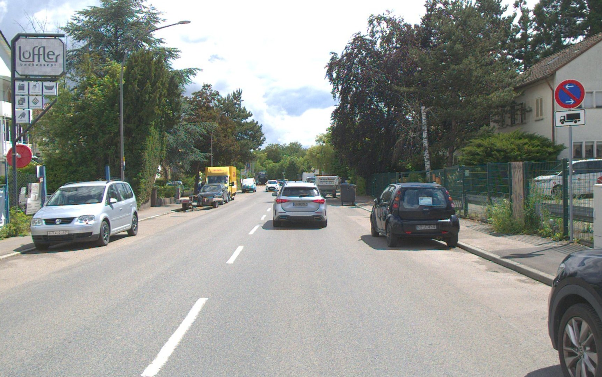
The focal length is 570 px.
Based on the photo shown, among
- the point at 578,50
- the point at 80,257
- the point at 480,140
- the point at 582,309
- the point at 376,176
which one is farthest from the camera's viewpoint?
the point at 376,176

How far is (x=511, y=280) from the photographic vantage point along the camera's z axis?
8.92 m

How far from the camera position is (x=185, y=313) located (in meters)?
6.57

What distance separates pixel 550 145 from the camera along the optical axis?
31673 mm

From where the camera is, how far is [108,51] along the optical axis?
1535 inches

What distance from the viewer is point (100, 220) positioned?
1425cm

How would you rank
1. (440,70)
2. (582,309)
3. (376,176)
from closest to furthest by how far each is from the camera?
(582,309) → (440,70) → (376,176)

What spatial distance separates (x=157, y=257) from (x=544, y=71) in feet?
102

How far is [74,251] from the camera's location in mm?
13781

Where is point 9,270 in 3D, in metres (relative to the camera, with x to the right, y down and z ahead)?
(-5.54, 1.49, 10.84)

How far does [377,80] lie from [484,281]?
110 feet

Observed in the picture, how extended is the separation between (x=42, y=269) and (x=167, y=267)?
2.60 meters

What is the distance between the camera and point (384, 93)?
39.9m

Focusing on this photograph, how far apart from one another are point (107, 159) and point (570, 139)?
88.4 ft

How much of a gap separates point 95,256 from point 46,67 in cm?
943

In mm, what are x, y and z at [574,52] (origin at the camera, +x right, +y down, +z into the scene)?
(16895, -7987, 34675)

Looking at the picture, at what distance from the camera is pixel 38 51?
62.7 ft

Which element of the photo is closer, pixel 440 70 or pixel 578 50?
pixel 578 50

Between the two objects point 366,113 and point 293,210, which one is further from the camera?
point 366,113

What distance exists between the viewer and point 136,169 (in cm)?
3167

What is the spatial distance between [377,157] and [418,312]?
119 ft

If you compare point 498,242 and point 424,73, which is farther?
point 424,73

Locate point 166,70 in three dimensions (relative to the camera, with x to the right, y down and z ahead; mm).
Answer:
(-9309, -7785, 39353)
